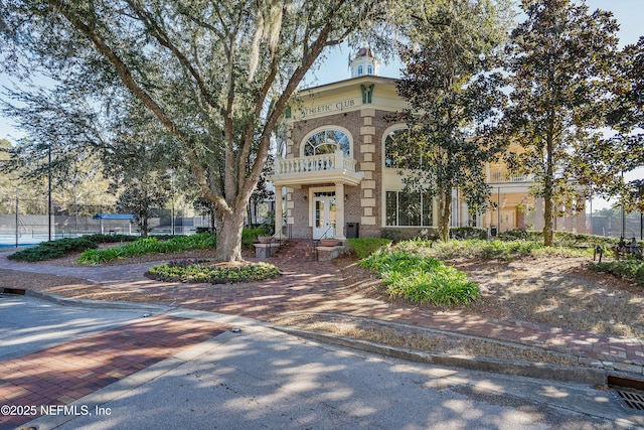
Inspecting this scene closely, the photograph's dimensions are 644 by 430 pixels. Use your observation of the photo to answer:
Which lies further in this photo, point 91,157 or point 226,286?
point 91,157

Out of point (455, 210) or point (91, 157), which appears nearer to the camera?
point (91, 157)

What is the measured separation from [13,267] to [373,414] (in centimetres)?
1425

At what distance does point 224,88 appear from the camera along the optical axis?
407 inches

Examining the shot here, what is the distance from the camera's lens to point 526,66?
37.5 ft

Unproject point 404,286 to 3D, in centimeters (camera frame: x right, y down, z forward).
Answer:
(178, 155, 717)

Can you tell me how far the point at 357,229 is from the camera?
16.1 meters

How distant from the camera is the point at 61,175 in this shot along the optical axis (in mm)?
12680

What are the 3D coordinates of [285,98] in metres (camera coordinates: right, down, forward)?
(-1.06, -3.36, 9.50)

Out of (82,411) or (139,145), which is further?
(139,145)

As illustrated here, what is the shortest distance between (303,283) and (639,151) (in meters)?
9.69

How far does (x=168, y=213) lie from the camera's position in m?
36.8

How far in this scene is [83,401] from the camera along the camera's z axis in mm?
3062

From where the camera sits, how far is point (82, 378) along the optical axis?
11.4 ft

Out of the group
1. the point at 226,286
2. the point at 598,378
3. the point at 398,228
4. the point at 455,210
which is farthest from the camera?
the point at 455,210

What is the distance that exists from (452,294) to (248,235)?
1151cm

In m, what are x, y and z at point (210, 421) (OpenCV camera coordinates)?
(-0.95, 1.77, 2.84)

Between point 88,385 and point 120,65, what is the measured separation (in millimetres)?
7613

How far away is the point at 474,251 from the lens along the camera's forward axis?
1130 cm

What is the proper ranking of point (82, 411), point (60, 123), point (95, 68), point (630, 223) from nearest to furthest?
point (82, 411) → point (95, 68) → point (60, 123) → point (630, 223)

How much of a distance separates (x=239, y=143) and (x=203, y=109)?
1692 mm

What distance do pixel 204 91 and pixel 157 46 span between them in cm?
252

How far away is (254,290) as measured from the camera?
771cm
